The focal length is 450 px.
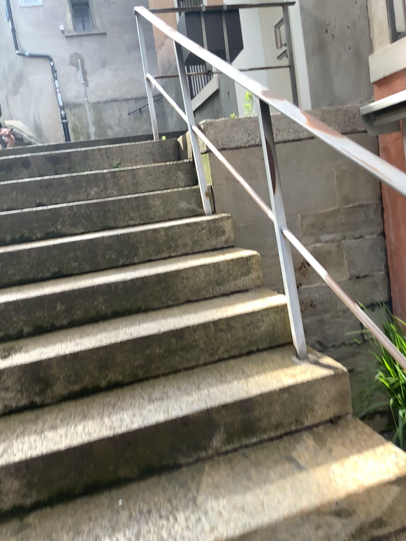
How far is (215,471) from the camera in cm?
131

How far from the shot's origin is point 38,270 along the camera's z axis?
2.05 m

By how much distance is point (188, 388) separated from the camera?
4.89 feet

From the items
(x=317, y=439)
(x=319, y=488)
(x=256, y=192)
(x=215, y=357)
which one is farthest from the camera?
(x=256, y=192)

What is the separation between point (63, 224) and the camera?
2.33 m

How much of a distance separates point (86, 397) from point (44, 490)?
0.33m

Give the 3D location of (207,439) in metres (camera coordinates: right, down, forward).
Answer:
(0.02, 0.54, 1.38)

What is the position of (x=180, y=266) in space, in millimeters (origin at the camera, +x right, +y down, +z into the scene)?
(-99, 8, 2002)

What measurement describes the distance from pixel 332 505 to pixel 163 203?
1.81 meters

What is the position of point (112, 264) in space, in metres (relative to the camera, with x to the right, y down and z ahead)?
(-0.43, 0.00, 2.12)

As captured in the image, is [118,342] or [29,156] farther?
[29,156]

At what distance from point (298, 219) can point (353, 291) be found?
2.08ft

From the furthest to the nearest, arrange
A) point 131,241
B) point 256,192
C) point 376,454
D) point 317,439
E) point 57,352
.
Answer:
point 256,192, point 131,241, point 57,352, point 317,439, point 376,454

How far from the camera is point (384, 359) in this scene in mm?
1844

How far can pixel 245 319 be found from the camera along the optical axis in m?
1.71

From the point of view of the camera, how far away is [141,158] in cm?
308

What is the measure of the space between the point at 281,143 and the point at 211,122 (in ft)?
1.44

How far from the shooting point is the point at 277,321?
1757 millimetres

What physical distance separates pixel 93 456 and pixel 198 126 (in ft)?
6.11

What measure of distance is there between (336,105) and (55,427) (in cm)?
263

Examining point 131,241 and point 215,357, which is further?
point 131,241

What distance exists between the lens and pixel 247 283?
80.5 inches
